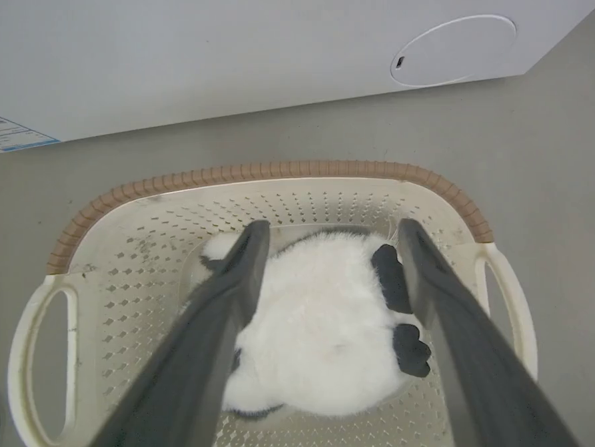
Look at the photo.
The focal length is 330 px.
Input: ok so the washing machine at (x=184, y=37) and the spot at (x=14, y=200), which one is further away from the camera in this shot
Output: the spot at (x=14, y=200)
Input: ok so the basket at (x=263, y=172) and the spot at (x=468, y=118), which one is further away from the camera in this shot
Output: the spot at (x=468, y=118)
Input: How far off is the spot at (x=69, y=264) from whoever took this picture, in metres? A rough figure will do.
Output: 0.25 m
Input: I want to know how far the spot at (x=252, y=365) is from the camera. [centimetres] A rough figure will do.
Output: 26 cm
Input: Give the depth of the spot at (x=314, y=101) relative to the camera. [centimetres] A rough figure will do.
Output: 35 cm
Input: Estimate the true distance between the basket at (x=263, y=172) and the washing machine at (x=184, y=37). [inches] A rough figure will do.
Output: 5 in
